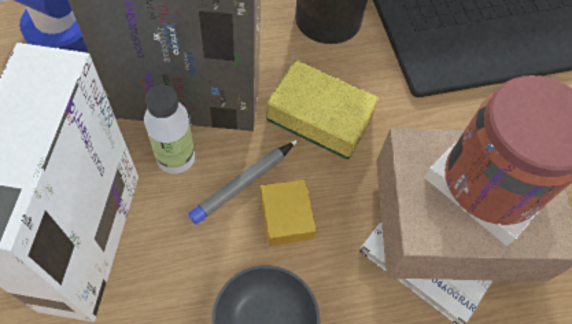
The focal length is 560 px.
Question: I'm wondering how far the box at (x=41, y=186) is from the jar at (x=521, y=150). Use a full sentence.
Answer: The jar at (x=521, y=150) and the box at (x=41, y=186) are 33.7 cm apart.

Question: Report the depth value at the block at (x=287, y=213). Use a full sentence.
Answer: Relative to the camera, the block at (x=287, y=213) sits at a depth of 58.1 cm.

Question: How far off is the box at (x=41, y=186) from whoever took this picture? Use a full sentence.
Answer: The camera is separated from the box at (x=41, y=186) by 38.0 cm.

